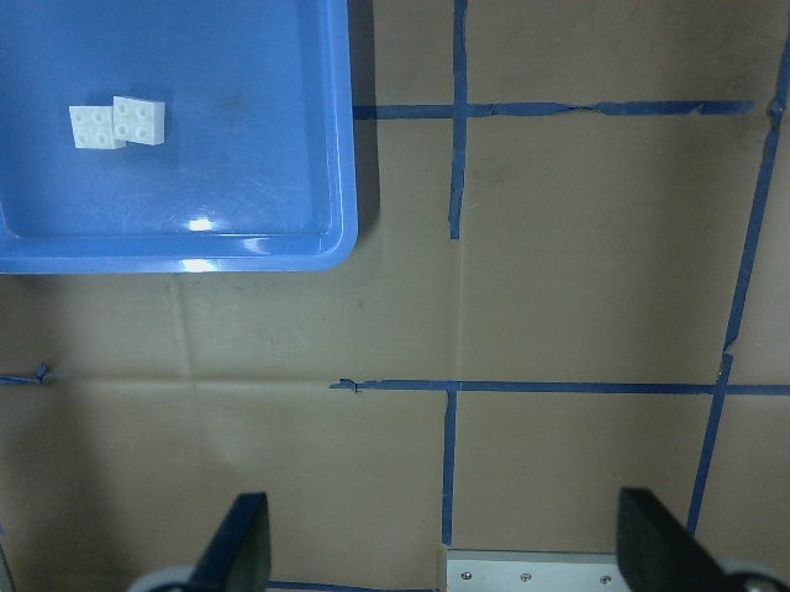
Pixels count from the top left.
<question>Does the block at <138, 117> appear on the right-hand side relative to the gripper?</question>
<answer>No.</answer>
<question>how much further forward from the jaw tips to the block at <138, 117>
Roughly is fine.</question>
<answer>299 mm.</answer>
